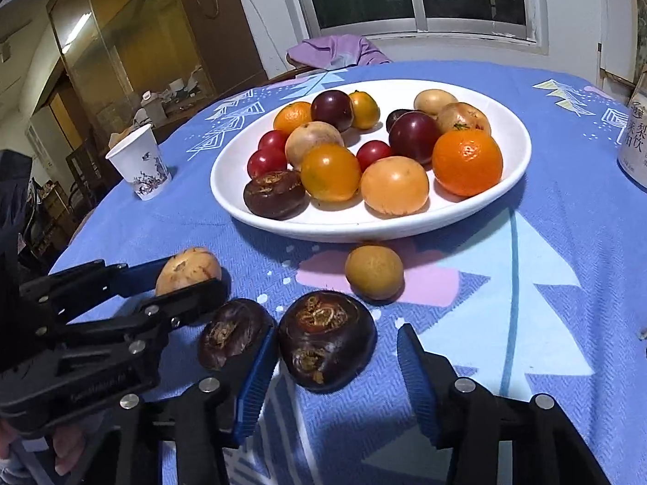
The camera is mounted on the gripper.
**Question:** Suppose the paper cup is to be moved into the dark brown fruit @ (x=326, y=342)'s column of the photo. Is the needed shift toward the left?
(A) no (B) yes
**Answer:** (A)

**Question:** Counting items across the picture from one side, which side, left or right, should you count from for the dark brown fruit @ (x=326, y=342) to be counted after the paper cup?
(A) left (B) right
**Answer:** (A)

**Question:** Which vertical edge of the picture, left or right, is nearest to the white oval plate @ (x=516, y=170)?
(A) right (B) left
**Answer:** (A)

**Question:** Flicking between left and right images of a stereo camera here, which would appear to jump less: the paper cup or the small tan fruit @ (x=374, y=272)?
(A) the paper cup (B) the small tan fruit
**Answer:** (A)

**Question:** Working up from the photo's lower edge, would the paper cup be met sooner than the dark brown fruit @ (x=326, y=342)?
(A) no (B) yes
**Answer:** (A)

